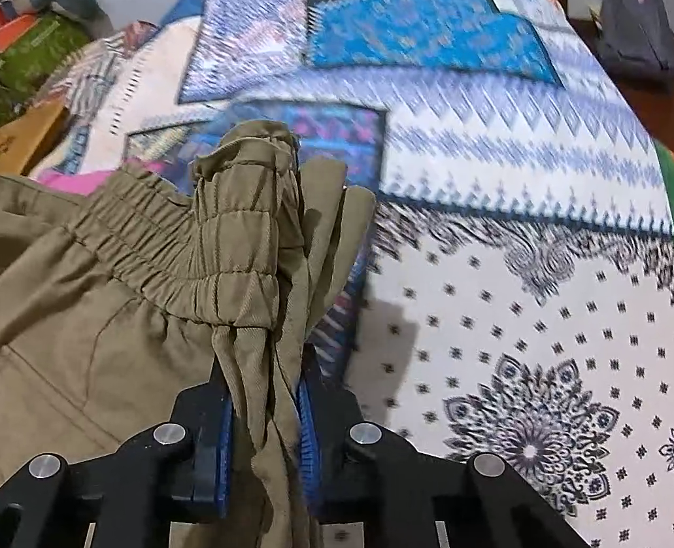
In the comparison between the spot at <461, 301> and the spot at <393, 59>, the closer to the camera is the spot at <461, 301>.
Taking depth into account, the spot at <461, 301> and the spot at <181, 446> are 19 cm apart.
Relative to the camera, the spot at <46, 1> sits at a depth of 102 cm.
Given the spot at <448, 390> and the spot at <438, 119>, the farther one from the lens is the spot at <438, 119>.
